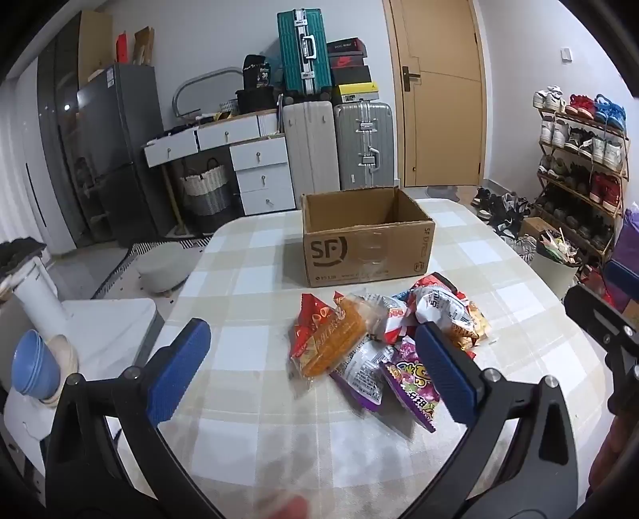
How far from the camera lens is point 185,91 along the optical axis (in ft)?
4.968

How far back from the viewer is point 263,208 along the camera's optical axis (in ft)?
5.598

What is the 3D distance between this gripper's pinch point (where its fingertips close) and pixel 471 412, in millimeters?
94

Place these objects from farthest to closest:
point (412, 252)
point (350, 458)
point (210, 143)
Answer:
point (210, 143)
point (412, 252)
point (350, 458)

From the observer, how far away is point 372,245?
15.58 inches

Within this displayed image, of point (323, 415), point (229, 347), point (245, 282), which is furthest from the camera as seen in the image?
point (245, 282)

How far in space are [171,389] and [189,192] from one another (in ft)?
5.924

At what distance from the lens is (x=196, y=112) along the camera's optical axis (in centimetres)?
162.9

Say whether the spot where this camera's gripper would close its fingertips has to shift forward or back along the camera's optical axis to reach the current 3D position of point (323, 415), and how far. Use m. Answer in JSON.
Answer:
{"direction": "forward", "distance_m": 0.107}

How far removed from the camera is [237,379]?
287 millimetres

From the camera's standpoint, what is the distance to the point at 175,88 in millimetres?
1484

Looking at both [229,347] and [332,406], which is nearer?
[332,406]

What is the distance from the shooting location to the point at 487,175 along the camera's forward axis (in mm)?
2038

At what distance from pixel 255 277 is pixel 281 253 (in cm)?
9.0

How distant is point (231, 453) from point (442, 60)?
266.1 centimetres

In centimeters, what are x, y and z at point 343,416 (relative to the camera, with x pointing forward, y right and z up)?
(23.3, 3.6, -18.6)

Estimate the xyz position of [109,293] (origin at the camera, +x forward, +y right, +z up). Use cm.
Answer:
(126.1, -139.5, -28.2)

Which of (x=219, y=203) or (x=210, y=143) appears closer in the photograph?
(x=210, y=143)

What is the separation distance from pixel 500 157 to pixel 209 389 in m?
2.738

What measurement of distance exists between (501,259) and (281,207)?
1.466 metres

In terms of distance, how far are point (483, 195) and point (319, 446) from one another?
213.9 cm

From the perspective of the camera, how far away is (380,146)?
1441 millimetres

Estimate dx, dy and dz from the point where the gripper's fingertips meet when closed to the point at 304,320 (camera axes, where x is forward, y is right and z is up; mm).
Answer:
(193, -9, -57)

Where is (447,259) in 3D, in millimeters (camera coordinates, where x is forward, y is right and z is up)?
(451, 278, -14)

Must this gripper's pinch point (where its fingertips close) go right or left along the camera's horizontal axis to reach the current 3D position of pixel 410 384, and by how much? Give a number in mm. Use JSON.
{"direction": "right", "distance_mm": 104}

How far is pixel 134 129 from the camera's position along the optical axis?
4.271 feet
